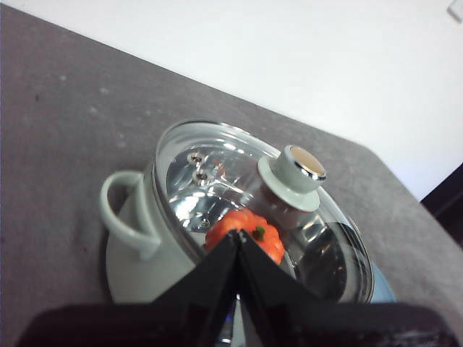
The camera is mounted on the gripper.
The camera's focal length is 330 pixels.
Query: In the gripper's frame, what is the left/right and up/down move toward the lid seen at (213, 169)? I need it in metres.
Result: left by 0.03 metres, down by 0.06 metres
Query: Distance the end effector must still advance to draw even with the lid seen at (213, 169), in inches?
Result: around 10 inches
